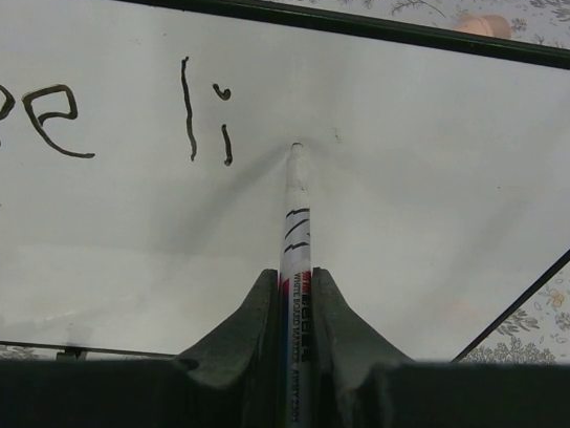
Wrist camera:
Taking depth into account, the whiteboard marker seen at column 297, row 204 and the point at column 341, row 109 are 0.053m apart.
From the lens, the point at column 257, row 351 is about 0.080m away.
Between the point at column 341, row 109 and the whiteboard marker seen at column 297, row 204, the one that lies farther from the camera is the point at column 341, row 109.
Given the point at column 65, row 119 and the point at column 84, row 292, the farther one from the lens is the point at column 84, row 292.
